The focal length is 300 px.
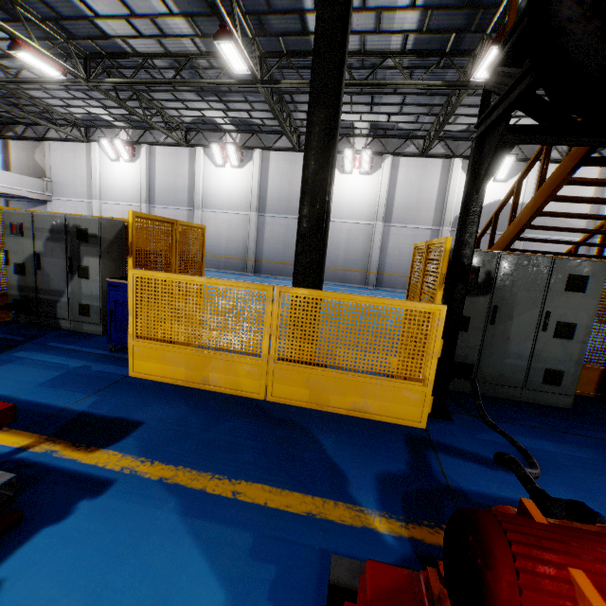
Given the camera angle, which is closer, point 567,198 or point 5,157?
point 567,198

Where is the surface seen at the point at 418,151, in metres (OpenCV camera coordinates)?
(6.79, -8.97, 17.88)

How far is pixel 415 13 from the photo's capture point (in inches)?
355

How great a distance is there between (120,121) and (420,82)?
18920 millimetres

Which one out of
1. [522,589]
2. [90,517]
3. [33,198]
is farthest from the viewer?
[33,198]

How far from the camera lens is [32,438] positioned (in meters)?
2.81

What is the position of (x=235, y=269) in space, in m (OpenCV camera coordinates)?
(-4.67, -2.32, 20.89)

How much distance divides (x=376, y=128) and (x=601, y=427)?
17.5m

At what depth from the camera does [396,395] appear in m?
3.64

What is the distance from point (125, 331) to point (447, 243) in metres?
4.85

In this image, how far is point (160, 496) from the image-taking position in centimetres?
232

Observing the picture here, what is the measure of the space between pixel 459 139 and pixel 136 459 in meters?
21.0

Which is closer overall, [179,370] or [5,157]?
[179,370]

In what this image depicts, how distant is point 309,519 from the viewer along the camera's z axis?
7.37 feet

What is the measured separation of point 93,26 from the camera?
36.0ft

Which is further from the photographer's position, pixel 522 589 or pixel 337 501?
pixel 337 501

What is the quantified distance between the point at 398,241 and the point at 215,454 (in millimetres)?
18073

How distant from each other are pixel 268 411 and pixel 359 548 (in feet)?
6.03

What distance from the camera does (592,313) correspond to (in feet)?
14.0

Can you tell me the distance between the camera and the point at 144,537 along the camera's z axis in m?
1.99

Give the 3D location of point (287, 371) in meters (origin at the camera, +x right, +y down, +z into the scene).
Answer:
(-0.20, 0.87, 3.84)

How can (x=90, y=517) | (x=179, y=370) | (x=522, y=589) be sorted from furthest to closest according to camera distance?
1. (x=179, y=370)
2. (x=90, y=517)
3. (x=522, y=589)

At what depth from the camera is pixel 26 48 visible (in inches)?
405
